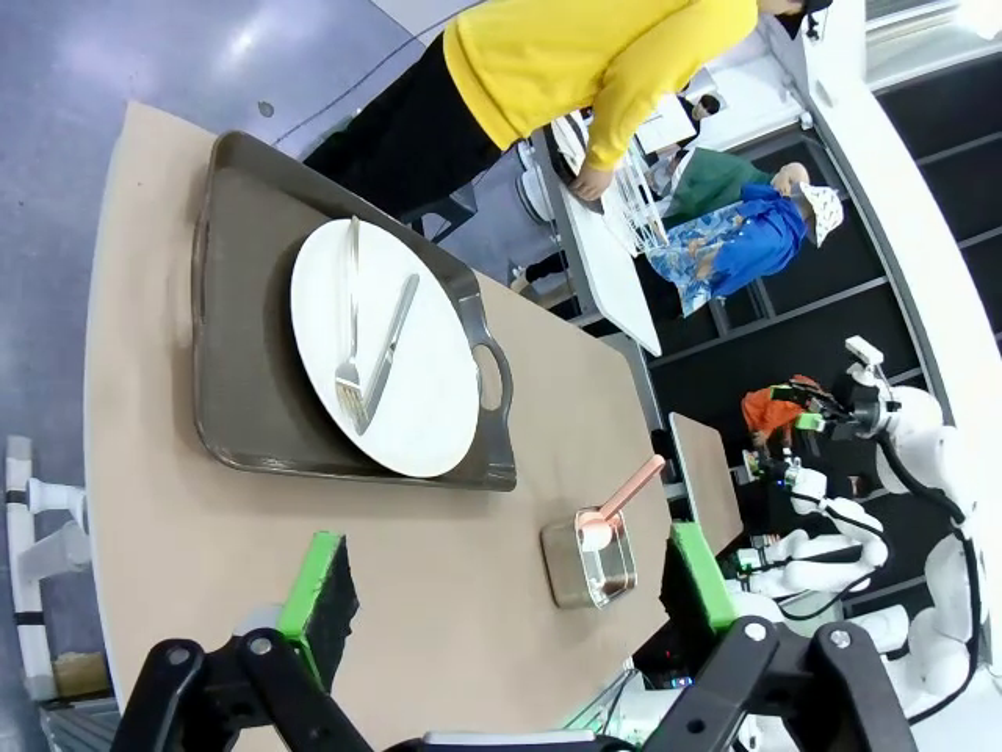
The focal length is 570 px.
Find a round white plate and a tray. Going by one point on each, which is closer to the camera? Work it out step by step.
Round white plate: at (423, 430), depth ≈ 52.8 cm
Tray: at (262, 422), depth ≈ 38.6 cm
Comparison: 38.6 < 52.8
Closer: tray
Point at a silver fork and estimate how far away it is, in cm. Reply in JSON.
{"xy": [346, 376], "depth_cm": 46.3}
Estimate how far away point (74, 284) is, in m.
1.04
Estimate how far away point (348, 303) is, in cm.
49.2
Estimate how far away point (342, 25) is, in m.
2.43
